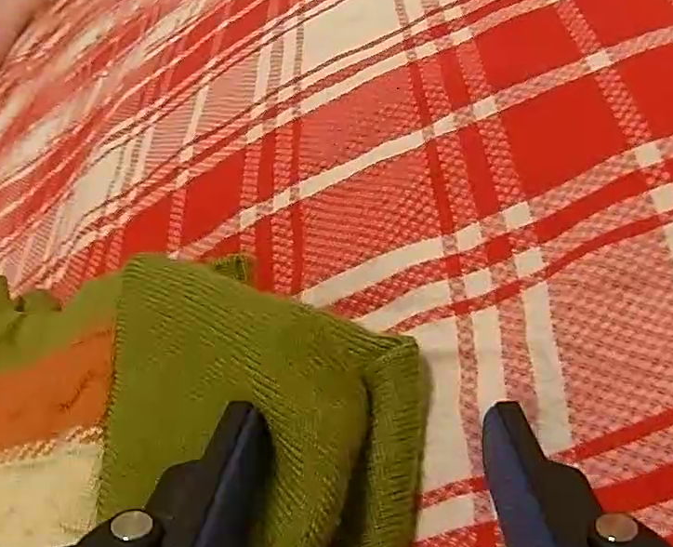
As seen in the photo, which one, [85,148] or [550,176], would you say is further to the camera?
[85,148]

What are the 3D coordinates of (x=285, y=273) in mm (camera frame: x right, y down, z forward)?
(-15, 0, 169)

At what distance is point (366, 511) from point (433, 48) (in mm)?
150

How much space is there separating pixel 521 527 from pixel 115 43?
50.2 centimetres

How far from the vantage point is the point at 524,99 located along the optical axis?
0.155 m

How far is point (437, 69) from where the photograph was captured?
0.180 m

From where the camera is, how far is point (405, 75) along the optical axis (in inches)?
7.31

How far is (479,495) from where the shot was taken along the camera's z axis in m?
0.109

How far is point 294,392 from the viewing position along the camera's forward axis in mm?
117

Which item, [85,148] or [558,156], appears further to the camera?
[85,148]

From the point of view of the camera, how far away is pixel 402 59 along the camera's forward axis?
19.2cm

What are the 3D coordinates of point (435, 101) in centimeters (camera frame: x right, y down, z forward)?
(3.1, -5.4, 17.2)

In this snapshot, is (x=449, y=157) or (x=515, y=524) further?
(x=449, y=157)

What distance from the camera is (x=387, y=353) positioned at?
4.93 inches

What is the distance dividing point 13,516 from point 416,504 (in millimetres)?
109

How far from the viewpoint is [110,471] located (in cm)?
11.8

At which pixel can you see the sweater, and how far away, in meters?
[253,371], 0.121 meters
